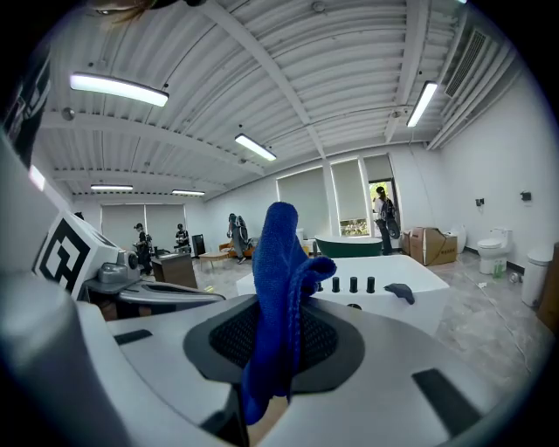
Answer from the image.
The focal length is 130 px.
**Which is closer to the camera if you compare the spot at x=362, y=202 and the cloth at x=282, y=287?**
the cloth at x=282, y=287

